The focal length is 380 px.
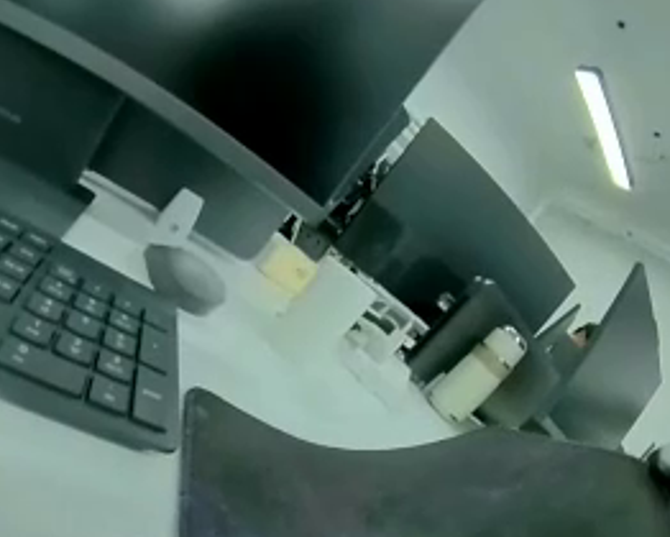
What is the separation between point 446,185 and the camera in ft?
2.98

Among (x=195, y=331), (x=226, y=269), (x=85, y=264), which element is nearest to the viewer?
(x=85, y=264)

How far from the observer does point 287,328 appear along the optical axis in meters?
0.37

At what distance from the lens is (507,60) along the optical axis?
12.187 ft

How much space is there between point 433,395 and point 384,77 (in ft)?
1.98

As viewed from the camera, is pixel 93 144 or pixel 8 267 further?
pixel 93 144

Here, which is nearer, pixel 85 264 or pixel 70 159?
pixel 85 264

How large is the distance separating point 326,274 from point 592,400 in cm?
60.5

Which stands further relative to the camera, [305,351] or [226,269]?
[226,269]

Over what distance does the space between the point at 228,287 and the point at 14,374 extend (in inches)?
13.41

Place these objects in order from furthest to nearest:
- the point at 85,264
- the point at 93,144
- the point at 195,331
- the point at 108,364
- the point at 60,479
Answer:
the point at 93,144
the point at 195,331
the point at 85,264
the point at 108,364
the point at 60,479

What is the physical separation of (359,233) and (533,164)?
13.628 feet

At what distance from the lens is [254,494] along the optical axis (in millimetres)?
147

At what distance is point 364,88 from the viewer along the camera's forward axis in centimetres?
31.7

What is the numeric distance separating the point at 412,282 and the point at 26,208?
32.32 inches

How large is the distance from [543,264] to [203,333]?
99.0cm

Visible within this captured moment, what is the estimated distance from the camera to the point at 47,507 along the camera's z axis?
80 millimetres

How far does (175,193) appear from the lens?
46.9 centimetres

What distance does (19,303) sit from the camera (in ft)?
0.43

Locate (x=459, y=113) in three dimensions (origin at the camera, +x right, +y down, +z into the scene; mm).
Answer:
(1191, -1473, 3771)

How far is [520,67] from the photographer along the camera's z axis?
3756 millimetres

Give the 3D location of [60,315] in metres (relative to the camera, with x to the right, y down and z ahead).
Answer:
(-0.120, 0.016, 0.142)

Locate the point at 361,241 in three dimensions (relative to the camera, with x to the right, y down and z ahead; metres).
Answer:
(0.060, -0.060, 0.891)
